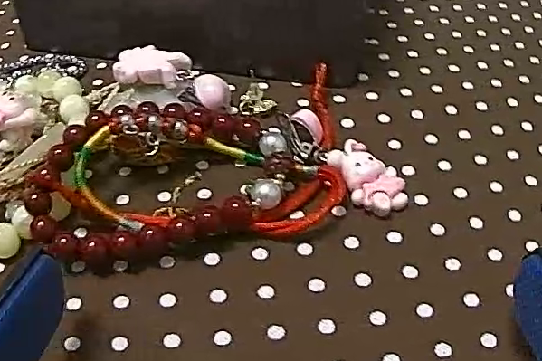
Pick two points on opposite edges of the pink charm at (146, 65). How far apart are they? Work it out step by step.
Real span ~ 2.5 cm
Edges: (113, 64), (190, 67)
Span in pixels = sqrt((190 - 113)**2 + (67 - 64)**2) = 77 px
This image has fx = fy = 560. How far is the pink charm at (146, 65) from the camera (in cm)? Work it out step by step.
Depth = focal length * real span / span in pixels = 560 * 2.5 / 77 = 18.2 cm
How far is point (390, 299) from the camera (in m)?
0.124
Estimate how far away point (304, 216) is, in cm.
14.4
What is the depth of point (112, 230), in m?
0.138
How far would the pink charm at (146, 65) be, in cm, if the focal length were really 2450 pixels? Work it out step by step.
Depth = focal length * real span / span in pixels = 2450 * 2.5 / 77 = 79.5 cm
